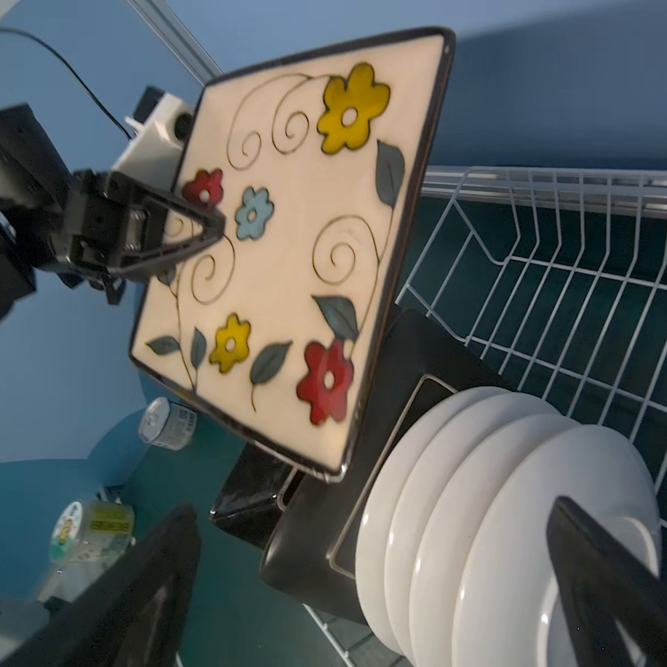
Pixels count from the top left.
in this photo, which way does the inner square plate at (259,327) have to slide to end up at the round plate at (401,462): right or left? right
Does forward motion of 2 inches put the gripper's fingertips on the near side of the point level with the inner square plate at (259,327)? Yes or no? yes
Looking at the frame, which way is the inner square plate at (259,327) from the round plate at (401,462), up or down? up
